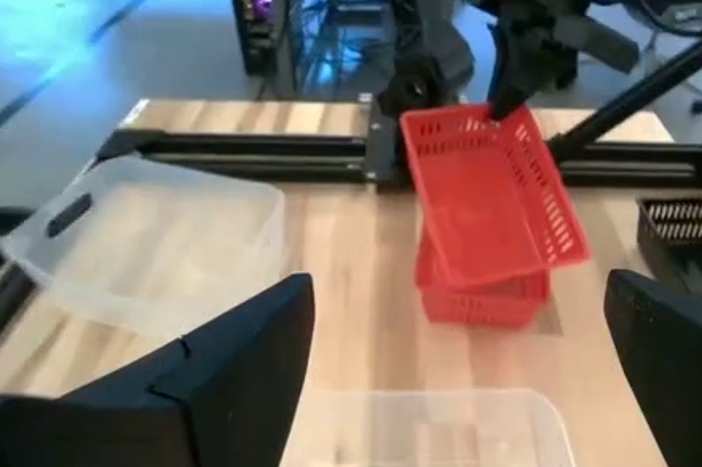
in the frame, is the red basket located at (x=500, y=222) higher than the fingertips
yes
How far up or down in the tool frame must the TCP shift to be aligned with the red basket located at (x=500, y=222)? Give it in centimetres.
down 12.7 cm
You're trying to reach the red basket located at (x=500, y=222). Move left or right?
right
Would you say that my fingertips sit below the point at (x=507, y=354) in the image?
no
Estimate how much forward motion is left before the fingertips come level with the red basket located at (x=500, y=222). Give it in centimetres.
about 36.1 cm
